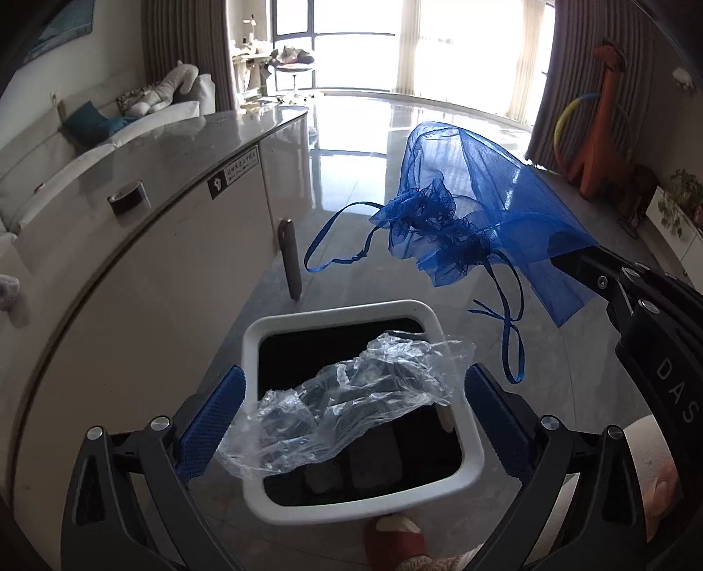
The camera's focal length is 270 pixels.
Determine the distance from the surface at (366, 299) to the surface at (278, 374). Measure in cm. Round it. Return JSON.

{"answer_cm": 43}

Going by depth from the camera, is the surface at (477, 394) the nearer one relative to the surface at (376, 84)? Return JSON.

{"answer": true}

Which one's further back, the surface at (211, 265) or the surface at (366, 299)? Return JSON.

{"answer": "surface at (366, 299)"}

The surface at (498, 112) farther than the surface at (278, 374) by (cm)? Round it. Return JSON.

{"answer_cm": 233}

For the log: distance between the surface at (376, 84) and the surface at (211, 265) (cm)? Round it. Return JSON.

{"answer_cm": 379}

